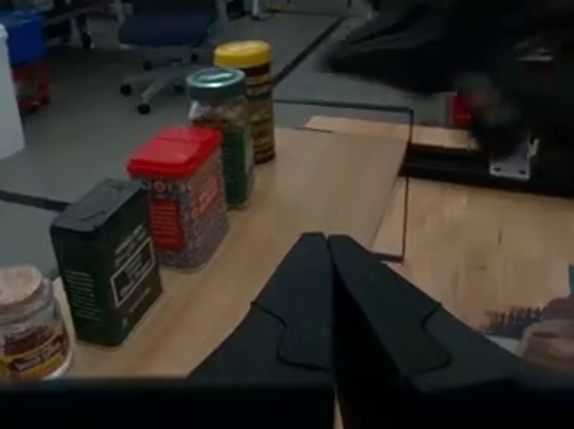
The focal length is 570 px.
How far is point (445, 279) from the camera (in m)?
0.59
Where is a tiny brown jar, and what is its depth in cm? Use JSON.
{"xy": [18, 323], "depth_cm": 28.1}
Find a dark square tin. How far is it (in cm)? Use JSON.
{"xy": [109, 260], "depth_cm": 30.2}
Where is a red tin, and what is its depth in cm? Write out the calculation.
Pixel: (182, 194)
Opposite edges: (172, 128), (183, 269)
Size in pixels = √((183 − 172)² + (269 − 128)²) = 141 px
Physical size ≈ 9.7 cm
Depth = focal length × physical size / size in pixels = 570 × 9.7 / 141 = 39.2 cm
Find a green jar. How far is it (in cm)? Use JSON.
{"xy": [225, 126], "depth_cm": 42.0}
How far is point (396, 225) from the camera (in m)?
0.69
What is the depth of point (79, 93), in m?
3.51
